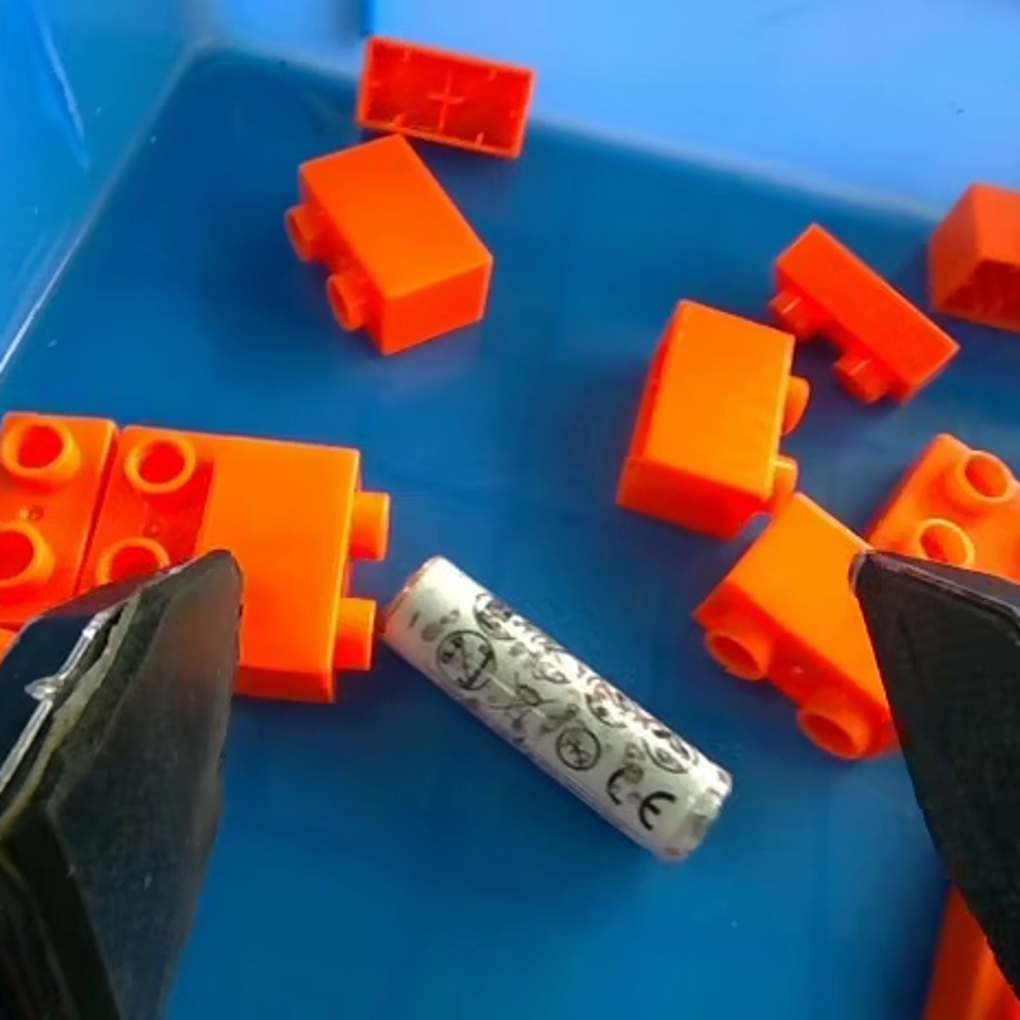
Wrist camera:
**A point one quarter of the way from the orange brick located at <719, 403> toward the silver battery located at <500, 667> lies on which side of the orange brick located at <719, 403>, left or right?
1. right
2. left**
2

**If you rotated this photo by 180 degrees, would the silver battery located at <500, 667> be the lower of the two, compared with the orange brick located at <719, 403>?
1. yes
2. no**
2

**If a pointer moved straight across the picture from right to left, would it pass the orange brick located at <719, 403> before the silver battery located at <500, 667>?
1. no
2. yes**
2

